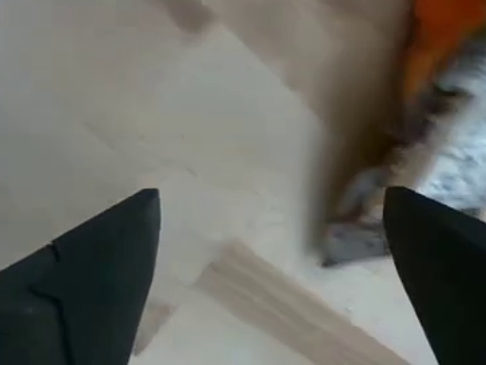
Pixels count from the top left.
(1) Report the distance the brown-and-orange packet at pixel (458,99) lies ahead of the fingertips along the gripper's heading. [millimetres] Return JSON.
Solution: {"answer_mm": 24}
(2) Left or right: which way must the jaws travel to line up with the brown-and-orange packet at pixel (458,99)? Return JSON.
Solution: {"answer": "right"}
